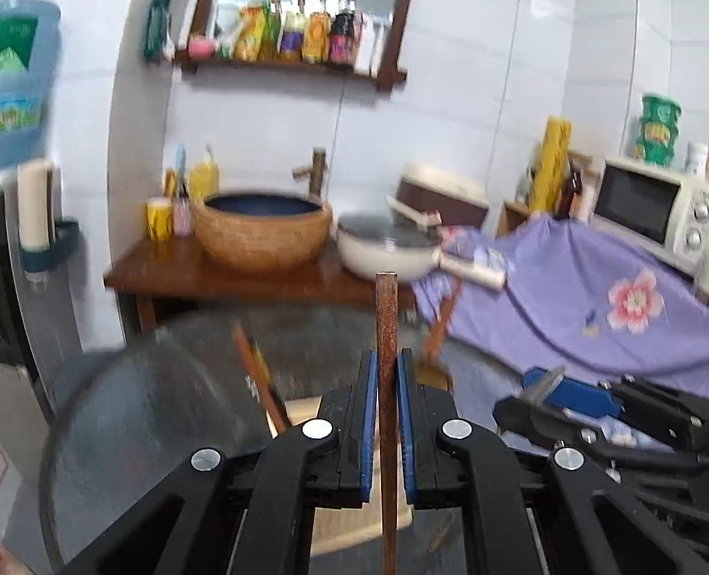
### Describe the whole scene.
This is a kitchen-like room with white tiled walls and a round dark table in the foreground. Behind the table are a wooden counter with a basin and a covered pan, a purple cloth with a pink flower, and a microwave. A shelf of colorful bottles and packages hangs on the wall, and black gripper arms reach in from the bottom.

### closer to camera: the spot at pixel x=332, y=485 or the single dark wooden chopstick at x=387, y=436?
spot at pixel x=332, y=485

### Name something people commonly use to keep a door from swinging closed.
A doorstop

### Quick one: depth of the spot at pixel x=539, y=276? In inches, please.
37.5

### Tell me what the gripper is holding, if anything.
The gripper is holding a thin brown wooden stick that looks like a chopstick.

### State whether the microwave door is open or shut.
Shut

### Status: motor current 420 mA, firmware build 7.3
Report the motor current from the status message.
420 mA

